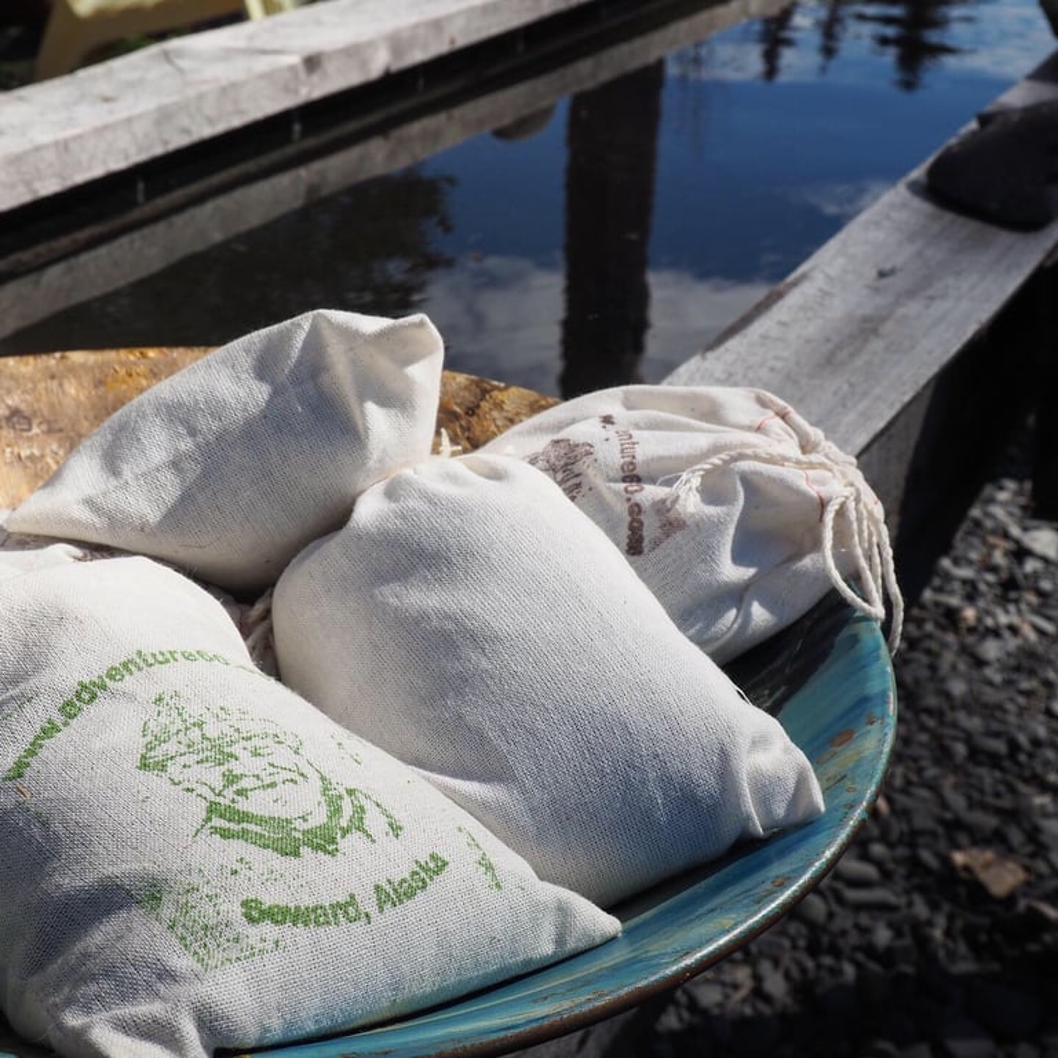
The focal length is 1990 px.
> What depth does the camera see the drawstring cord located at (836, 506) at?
54.3 cm
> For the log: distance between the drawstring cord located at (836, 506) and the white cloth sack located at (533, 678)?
11.3 cm
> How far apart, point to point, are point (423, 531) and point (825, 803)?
12.2 cm
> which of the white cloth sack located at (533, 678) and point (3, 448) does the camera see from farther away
point (3, 448)
